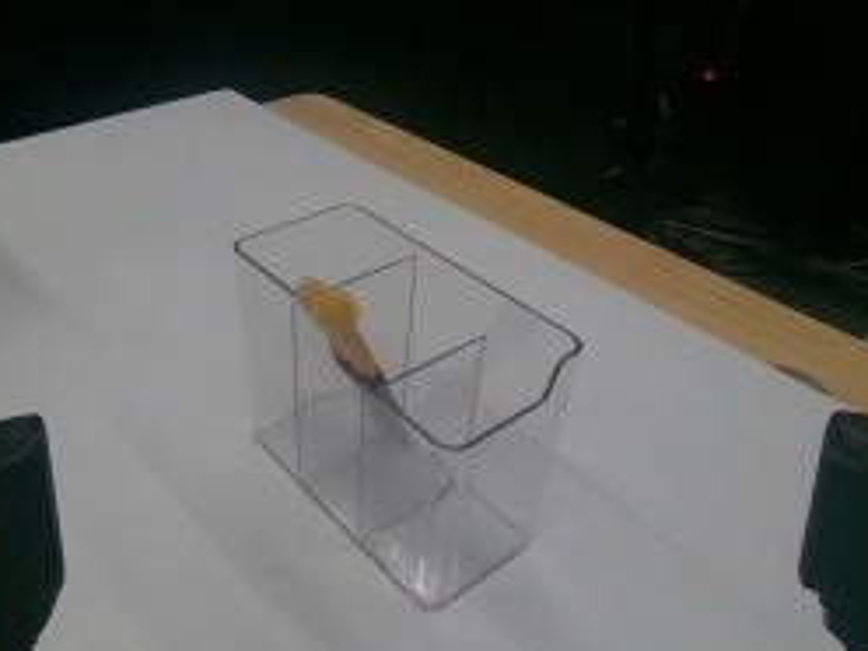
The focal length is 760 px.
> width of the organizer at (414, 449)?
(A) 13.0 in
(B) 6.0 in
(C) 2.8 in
B
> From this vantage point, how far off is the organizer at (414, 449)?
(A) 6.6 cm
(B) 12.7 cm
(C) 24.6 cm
C
